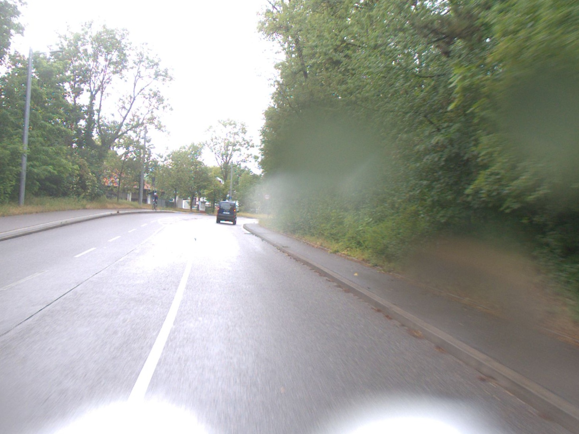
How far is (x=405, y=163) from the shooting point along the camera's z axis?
13.8 m

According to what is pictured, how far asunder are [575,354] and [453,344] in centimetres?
123

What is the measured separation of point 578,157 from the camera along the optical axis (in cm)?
753

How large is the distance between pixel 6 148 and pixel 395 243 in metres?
25.5

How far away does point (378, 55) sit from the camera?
482 inches

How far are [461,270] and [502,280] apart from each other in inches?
125

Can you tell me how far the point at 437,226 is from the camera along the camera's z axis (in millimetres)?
13566

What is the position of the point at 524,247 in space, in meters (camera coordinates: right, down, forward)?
(4.05, 0.51, 11.32)

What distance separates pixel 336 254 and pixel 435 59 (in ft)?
29.5

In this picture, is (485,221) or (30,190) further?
(30,190)

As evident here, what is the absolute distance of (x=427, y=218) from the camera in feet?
51.4

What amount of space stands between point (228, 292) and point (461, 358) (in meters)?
5.35

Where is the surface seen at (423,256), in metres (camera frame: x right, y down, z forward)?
(2.85, 0.80, 13.83)

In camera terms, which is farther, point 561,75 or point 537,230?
point 537,230

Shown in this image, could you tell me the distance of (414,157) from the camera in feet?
43.8

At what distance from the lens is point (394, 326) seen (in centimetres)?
846

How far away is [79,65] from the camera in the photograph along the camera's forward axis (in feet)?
183

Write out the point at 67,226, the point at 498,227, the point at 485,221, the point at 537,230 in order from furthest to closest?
the point at 67,226
the point at 485,221
the point at 498,227
the point at 537,230

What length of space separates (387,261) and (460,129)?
199 inches

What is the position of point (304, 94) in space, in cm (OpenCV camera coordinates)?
(79, -626, 3459)

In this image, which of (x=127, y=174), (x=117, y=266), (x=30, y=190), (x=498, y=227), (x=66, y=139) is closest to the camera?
(x=498, y=227)

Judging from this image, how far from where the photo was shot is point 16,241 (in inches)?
764

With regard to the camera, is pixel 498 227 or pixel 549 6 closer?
pixel 549 6
